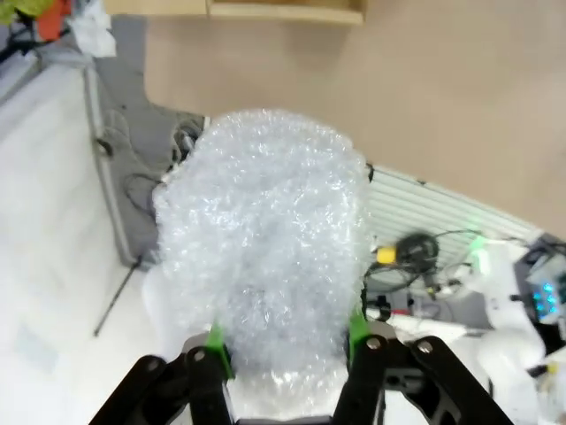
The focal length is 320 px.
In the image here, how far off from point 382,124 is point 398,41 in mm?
146

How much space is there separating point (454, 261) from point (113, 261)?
251.2 cm

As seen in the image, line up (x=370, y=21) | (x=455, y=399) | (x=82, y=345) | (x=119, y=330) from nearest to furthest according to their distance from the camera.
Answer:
(x=455, y=399) < (x=370, y=21) < (x=82, y=345) < (x=119, y=330)

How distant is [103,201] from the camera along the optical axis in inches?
80.52

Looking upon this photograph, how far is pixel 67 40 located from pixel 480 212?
196.8 centimetres

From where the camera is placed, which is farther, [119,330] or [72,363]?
[119,330]

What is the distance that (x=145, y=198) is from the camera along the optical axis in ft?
6.91

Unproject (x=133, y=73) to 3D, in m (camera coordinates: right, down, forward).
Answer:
(-0.758, -0.721, 1.372)

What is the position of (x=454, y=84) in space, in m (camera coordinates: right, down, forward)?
(0.259, -0.204, 0.419)

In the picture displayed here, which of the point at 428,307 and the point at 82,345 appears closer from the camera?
the point at 428,307

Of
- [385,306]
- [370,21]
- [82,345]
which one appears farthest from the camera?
[82,345]

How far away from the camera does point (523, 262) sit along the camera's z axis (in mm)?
2241

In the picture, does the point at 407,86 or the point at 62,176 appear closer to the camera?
the point at 407,86

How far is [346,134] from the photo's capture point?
0.53 metres

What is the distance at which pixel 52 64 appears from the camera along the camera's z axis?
131.8 cm

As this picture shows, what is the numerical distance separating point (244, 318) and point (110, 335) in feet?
9.22

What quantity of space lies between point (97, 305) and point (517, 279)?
3734 millimetres

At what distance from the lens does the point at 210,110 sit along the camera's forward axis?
521 mm

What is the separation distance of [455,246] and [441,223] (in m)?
0.13

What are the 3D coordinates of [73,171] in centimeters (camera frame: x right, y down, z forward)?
(-122.8, -26.7, 157.0)

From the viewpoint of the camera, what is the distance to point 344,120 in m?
0.51

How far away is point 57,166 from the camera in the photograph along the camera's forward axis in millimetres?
1396

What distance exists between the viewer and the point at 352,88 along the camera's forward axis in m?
0.46
